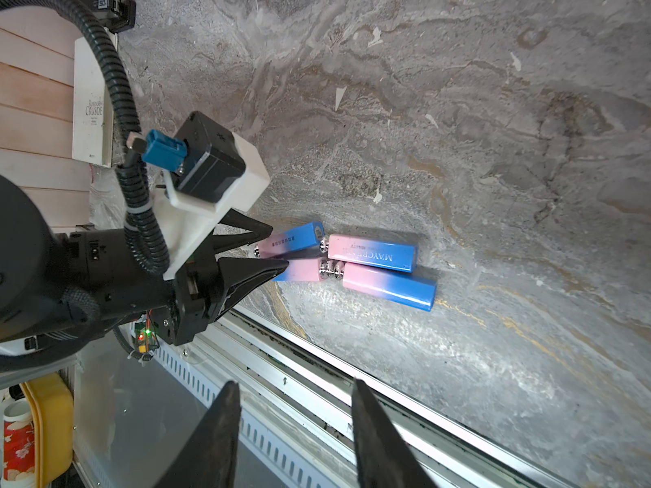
From this vantage point, how far off is pixel 353,229?
0.253 m.
Which object has the greater depth, pixel 257,72 or pixel 67,126?
Pixel 67,126.
Camera distance of pixel 346,438?
0.271 m.
Pixel 250,410 — depth?
0.324 m.
Along the viewing direction, how far away is pixel 260,460?
0.320 m.
Measure how far pixel 250,410 and pixel 67,126 are from each other.
0.644 m.
how far is it pixel 257,72 to pixel 260,460
0.418 m.
Roughly how far is pixel 353,229 from pixel 346,438 in the actual scene?
0.190 m.
